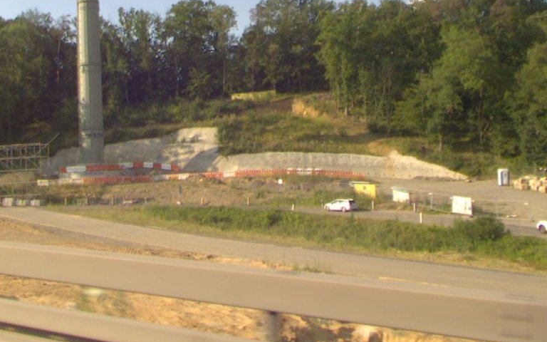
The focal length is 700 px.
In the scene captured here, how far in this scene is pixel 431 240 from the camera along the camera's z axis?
67.5 metres

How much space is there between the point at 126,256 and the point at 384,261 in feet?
60.4

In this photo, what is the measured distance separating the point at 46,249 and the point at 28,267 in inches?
269

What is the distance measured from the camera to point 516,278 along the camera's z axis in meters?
44.7

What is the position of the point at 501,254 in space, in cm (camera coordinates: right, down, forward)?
(1771, 621, 5871)

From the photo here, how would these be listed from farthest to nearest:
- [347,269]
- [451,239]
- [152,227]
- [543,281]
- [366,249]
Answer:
1. [152,227]
2. [451,239]
3. [366,249]
4. [347,269]
5. [543,281]

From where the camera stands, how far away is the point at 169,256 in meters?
51.7

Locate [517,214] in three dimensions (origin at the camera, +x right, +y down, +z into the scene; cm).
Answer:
(2621, 439, 8090)

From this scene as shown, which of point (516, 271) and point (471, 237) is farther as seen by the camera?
point (471, 237)

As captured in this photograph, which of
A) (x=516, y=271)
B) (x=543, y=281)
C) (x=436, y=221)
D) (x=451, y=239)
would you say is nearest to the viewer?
(x=543, y=281)

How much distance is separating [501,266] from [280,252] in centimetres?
1585

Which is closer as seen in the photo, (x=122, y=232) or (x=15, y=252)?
(x=15, y=252)

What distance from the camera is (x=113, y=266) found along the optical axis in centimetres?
4438

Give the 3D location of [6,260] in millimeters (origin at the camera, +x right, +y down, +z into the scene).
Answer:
(-18234, 5857, 46112)

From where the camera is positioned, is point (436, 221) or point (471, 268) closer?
point (471, 268)

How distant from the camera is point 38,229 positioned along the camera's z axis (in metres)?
66.6

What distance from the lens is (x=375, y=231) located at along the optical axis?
238 feet

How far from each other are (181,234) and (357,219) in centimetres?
2310

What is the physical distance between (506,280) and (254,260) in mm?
16205

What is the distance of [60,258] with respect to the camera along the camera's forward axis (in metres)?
48.6

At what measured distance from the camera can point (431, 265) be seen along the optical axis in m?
49.1

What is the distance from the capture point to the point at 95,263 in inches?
1810

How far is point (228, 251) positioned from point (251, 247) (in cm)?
261
